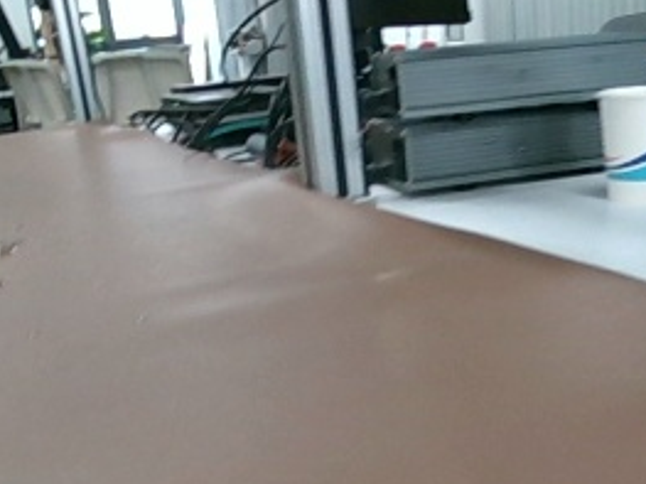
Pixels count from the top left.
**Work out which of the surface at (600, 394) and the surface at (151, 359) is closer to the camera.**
surface at (600, 394)

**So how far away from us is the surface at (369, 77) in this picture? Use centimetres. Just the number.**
88.9

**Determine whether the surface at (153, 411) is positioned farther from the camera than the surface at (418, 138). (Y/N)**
N

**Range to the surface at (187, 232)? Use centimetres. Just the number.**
75.0

